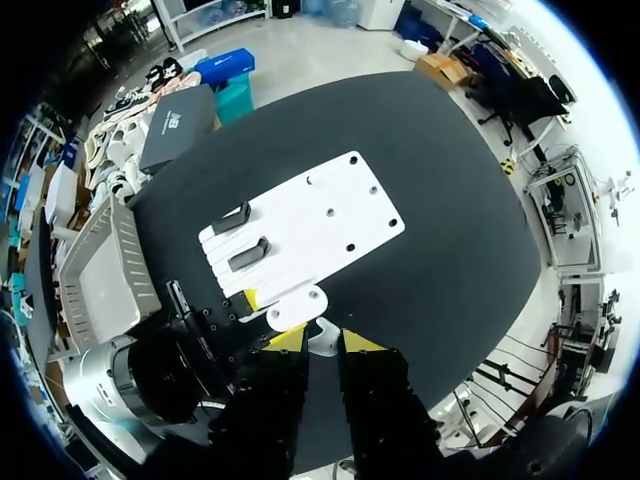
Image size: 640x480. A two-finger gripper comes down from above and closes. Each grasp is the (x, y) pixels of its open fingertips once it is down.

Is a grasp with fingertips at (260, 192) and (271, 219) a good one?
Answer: No

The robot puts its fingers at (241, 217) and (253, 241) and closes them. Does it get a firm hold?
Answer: No

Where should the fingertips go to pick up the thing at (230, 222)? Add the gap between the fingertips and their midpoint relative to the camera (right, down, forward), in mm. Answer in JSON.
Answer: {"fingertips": [[230, 210], [241, 233]], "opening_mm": 42, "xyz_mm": [-134, -44, 296]}

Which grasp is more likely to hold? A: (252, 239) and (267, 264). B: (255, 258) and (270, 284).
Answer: A

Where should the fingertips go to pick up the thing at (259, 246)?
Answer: [[246, 244], [259, 269]]

